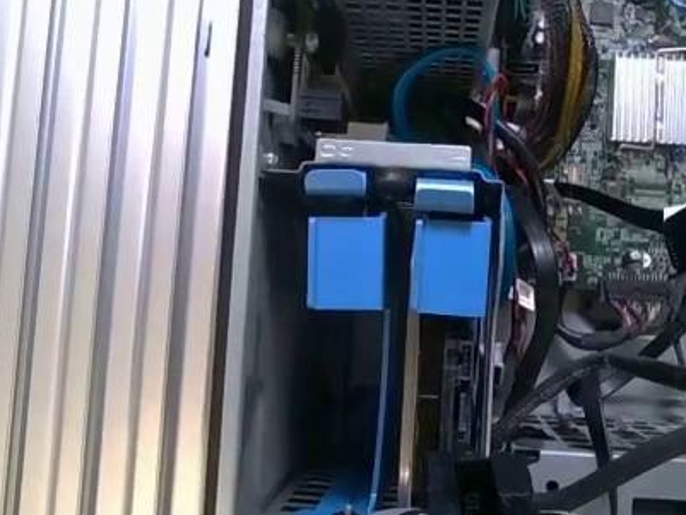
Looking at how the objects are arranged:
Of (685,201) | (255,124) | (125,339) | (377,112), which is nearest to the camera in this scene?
(255,124)

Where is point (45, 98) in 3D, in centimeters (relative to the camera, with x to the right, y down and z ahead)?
(-15.5, -8.4, 37.5)

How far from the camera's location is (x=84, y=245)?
1.199ft

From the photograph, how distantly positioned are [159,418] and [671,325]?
0.253 metres

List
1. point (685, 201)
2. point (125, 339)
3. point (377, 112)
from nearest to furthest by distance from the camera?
point (377, 112) < point (685, 201) < point (125, 339)

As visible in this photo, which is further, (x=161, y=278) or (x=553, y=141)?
(x=161, y=278)

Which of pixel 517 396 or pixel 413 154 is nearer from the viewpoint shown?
pixel 413 154

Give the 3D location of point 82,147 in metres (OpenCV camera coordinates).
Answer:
(-0.135, -0.057, 0.370)

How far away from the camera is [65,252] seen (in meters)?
0.366

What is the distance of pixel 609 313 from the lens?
308mm

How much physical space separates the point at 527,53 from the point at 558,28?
7.3 centimetres

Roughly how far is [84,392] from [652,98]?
1.041 ft

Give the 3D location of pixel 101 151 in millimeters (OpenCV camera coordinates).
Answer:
(-125, -55, 369)

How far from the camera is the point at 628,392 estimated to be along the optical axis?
0.315m

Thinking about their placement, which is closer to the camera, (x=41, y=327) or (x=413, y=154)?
(x=413, y=154)

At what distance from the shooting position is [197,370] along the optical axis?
35.3 centimetres

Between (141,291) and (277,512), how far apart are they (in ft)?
0.563

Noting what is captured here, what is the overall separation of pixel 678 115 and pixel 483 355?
0.190 m

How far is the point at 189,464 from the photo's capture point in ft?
1.149

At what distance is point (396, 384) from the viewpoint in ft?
0.692

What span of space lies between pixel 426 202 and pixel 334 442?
0.169 meters

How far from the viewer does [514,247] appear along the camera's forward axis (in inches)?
9.00

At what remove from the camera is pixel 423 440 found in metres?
0.189
